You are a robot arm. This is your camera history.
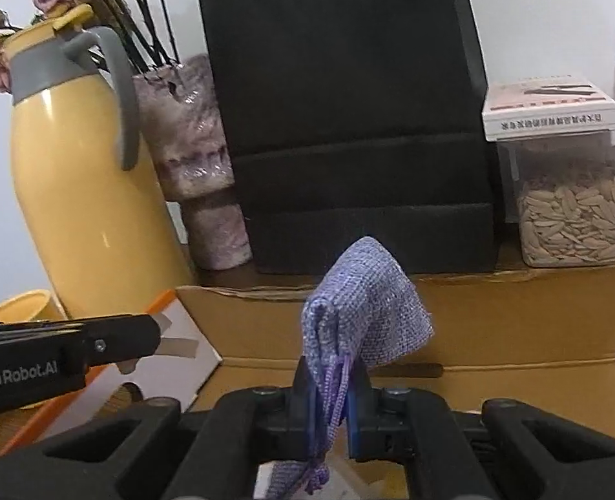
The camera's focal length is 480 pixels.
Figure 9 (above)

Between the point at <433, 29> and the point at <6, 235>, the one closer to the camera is the point at <433, 29>.
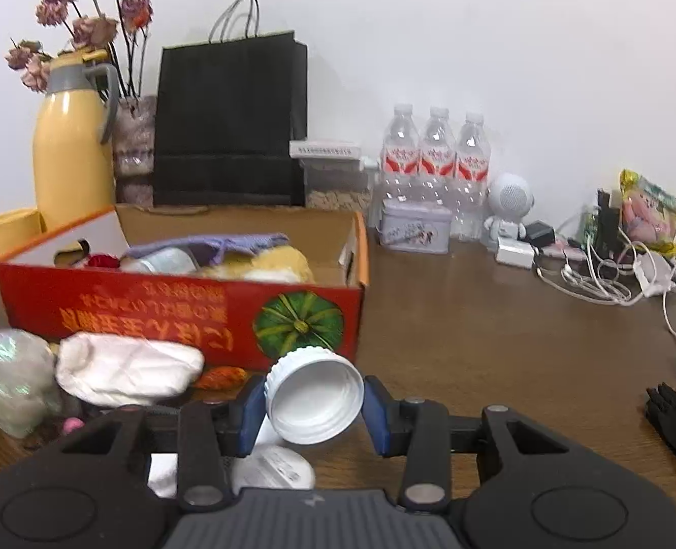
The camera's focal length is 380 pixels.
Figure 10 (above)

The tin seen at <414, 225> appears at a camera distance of 548 mm.
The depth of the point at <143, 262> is 277 mm.
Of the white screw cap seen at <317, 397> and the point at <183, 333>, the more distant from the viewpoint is the point at <183, 333>.
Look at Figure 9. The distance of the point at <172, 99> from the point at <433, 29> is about 272 mm.
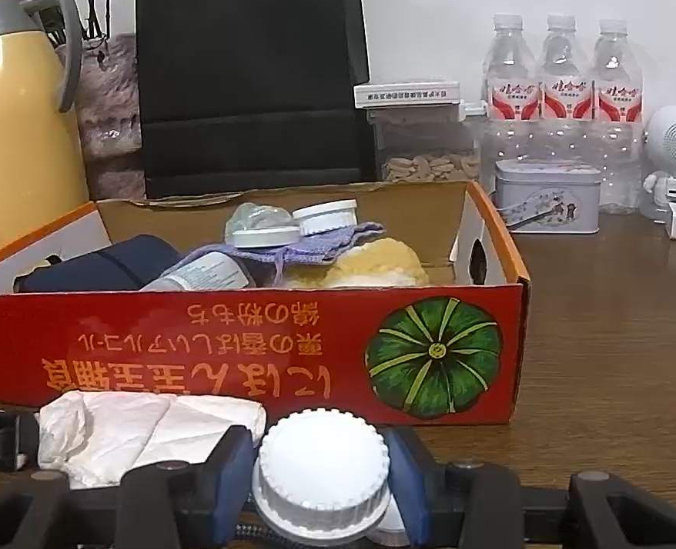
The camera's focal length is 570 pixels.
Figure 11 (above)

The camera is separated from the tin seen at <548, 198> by 535 mm.
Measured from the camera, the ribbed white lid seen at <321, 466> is 135 mm away.
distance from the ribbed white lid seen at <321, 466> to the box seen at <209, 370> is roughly 136 mm
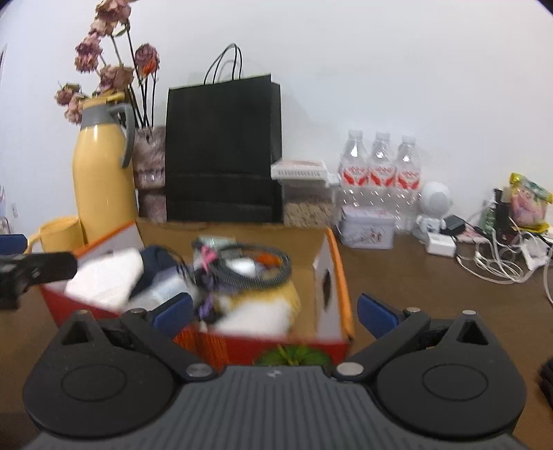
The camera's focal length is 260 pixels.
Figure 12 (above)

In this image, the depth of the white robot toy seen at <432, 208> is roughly 496 mm.
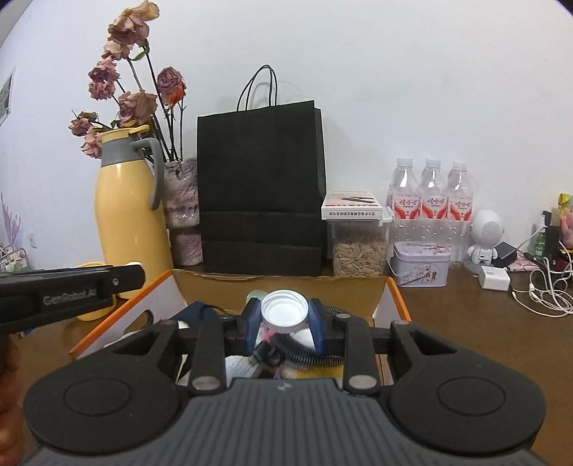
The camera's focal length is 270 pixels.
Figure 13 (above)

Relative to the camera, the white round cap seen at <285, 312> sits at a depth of 130 mm.
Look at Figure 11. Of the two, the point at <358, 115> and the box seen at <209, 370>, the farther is the point at <358, 115>.
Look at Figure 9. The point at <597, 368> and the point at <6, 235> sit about 1178 mm from each other.
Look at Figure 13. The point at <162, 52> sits 550 mm from the camera.
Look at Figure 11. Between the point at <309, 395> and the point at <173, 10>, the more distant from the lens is the point at <173, 10>.
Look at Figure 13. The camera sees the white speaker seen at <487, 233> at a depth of 438 mm.
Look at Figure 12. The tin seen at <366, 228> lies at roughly 470 mm from the camera.
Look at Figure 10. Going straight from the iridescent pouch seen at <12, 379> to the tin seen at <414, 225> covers 514 mm.
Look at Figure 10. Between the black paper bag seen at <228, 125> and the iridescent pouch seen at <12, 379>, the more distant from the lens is the black paper bag.
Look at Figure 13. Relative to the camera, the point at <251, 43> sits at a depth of 501 mm.
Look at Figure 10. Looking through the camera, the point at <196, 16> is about 583 mm away.
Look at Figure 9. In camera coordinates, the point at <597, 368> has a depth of 253 mm.
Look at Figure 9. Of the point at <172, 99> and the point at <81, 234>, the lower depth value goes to the point at <81, 234>.
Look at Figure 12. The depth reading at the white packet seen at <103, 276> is 234 mm.
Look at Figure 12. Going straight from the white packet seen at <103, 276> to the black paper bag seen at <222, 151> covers 351 mm.
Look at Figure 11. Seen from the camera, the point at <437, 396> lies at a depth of 251 mm.
